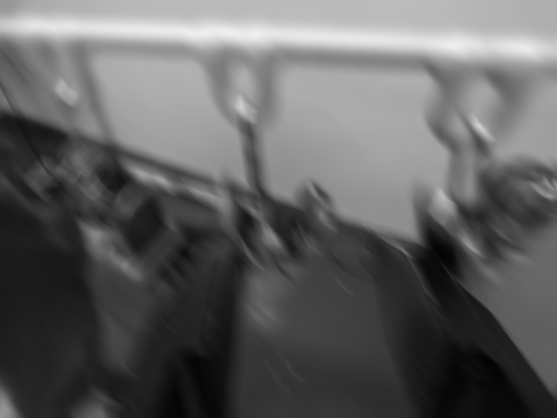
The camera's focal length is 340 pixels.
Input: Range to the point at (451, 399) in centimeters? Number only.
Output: 6.4
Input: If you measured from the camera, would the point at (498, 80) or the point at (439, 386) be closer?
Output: point at (439, 386)
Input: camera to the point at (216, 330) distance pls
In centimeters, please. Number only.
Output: 6.6
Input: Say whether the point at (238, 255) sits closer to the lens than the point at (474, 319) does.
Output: no
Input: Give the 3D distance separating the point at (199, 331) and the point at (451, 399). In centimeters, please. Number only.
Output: 4.9
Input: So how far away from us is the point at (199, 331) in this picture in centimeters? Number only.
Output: 6.3
